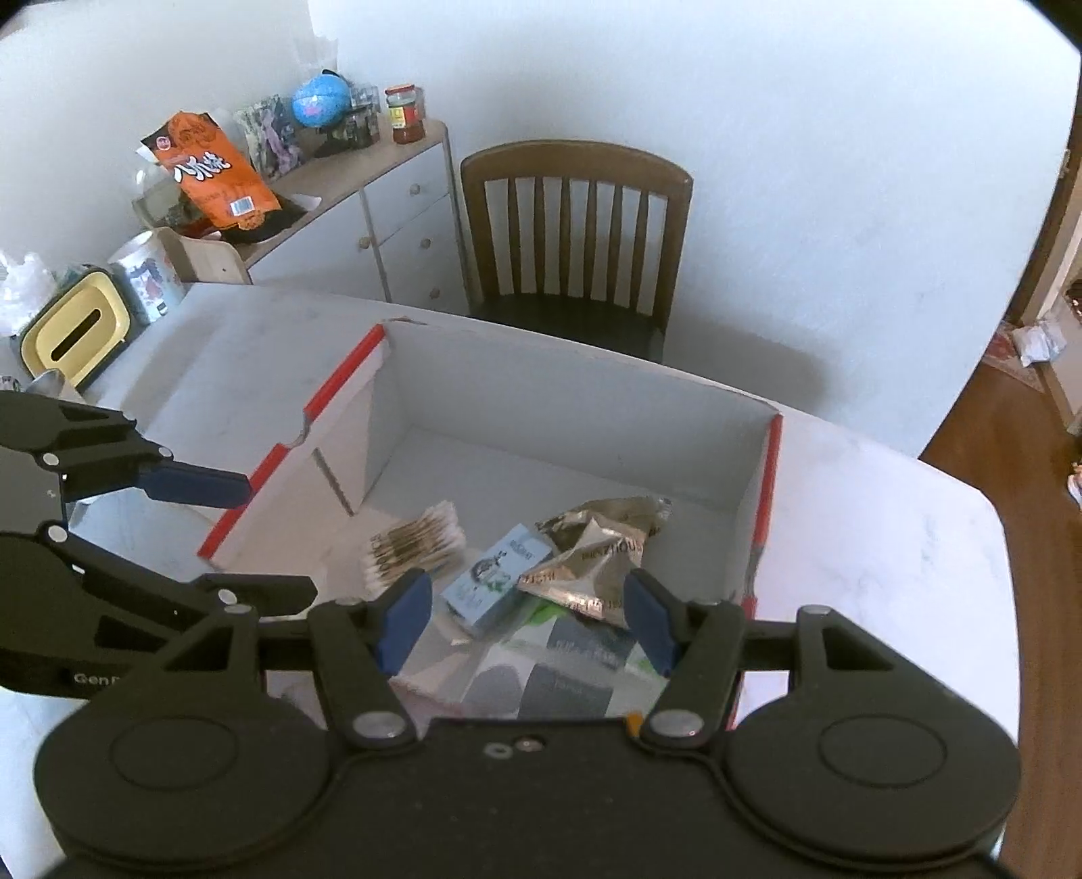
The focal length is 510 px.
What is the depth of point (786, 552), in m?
0.332
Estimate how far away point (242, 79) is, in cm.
71.0
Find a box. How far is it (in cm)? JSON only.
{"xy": [508, 425], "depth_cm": 37.7}
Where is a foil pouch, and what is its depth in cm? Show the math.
Pixel: (599, 538)
Endpoints: (538, 523), (641, 563)
Size in pixels = √((641 − 538)² + (563 − 523)²) = 110 px
Physical size ≈ 6.8 cm
Depth = focal length × physical size / size in pixels = 510 × 6.8 / 110 = 31.5 cm
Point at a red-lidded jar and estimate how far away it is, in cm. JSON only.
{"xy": [407, 126], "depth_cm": 89.4}
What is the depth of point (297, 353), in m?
0.508
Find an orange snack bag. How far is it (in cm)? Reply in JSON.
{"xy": [220, 178], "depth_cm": 55.0}
